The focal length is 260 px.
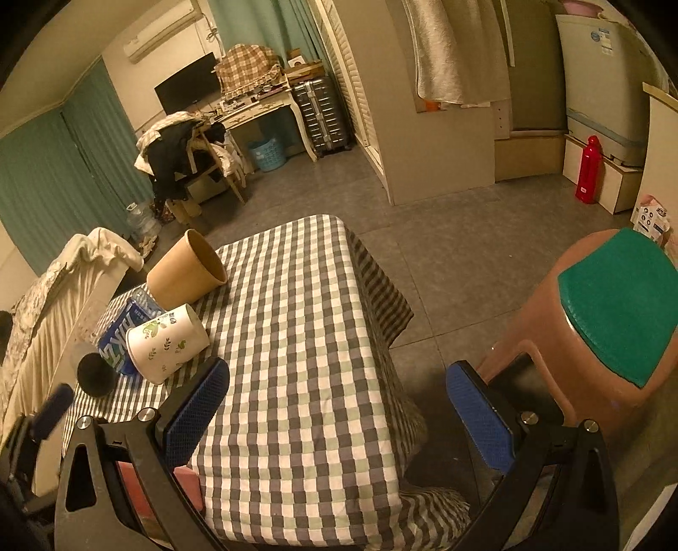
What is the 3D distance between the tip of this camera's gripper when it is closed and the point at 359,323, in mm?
101

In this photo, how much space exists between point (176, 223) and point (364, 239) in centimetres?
213.7

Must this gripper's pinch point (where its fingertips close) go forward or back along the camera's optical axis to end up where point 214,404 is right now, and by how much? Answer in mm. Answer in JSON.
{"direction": "back", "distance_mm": 40}

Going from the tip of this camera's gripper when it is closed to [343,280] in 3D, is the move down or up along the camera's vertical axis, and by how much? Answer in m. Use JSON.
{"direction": "up", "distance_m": 0.040}

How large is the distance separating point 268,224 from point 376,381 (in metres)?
1.478

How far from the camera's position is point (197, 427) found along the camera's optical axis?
0.238 feet

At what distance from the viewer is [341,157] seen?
1973 mm

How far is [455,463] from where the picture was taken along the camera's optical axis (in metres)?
0.479

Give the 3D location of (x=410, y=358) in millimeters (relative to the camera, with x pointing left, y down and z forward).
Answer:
(-205, 214, 714)

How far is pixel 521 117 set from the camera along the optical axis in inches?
35.93

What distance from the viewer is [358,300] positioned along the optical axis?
248 mm

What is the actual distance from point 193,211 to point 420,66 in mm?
1840

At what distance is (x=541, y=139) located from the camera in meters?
0.958

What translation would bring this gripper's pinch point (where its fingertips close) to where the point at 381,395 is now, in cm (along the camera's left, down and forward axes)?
(-3.0, 4.6, 5.2)

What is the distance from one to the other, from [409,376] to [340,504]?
59.5 centimetres

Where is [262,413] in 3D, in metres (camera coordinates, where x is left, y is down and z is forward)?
(0.064, 0.106, 0.191)

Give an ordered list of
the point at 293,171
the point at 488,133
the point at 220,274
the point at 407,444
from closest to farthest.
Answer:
the point at 407,444 < the point at 220,274 < the point at 488,133 < the point at 293,171

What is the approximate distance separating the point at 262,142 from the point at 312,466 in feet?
8.703

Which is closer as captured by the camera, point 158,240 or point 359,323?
point 359,323

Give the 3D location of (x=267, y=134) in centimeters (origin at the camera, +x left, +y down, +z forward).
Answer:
(70.7, -146.5, 219.5)

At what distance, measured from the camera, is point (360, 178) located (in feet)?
5.267

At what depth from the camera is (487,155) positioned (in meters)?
1.057

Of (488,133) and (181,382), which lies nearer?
(181,382)

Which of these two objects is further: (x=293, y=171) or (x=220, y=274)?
(x=293, y=171)

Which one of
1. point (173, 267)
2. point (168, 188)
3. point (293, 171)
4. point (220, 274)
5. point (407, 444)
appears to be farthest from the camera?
point (293, 171)

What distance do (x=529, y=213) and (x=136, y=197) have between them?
12.899ft

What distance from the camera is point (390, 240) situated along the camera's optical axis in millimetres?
1091
